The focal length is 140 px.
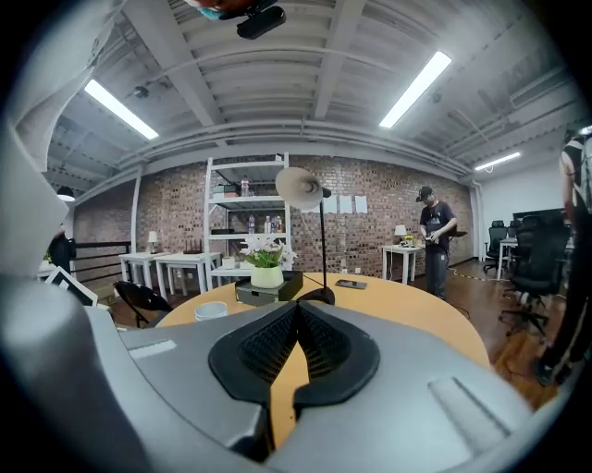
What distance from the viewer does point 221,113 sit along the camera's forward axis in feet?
5.317

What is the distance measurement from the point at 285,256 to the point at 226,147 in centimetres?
249.9

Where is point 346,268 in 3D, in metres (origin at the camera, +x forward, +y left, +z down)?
(2.151, -0.783, 0.566)

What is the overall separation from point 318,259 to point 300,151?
1807mm

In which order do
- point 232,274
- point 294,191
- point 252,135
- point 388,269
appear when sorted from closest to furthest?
point 294,191, point 232,274, point 252,135, point 388,269

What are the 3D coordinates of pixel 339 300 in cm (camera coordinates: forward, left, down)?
(49.5, -15.8, 25.9)

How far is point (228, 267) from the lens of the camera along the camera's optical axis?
151.4cm

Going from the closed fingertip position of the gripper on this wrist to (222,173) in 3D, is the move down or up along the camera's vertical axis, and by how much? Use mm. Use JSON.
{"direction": "up", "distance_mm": 844}

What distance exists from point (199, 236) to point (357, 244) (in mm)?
2568

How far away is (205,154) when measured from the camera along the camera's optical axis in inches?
79.23

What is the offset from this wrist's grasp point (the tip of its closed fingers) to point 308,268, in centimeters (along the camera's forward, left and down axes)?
(200.4, -17.0, 48.8)

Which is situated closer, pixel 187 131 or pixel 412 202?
pixel 187 131

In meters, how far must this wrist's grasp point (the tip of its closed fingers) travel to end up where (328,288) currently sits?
0.517

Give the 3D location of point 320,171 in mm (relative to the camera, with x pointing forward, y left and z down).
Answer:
(2159, -369, -1018)

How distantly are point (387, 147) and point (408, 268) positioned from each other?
2.294 meters

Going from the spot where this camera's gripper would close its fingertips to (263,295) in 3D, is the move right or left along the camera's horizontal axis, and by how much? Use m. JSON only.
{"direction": "left", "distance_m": 0.113}

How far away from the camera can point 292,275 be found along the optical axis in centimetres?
62.9

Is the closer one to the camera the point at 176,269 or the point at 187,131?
the point at 187,131

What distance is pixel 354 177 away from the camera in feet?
7.222

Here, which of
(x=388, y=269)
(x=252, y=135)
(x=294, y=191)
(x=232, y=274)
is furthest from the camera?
(x=388, y=269)

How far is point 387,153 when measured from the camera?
7.415 ft

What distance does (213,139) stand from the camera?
68.91 inches

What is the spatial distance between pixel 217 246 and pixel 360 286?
2.069 m

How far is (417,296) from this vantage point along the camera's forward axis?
1.408 feet

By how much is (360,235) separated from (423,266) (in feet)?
5.538

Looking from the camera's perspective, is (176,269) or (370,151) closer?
(176,269)

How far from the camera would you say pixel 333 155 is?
2.181 m
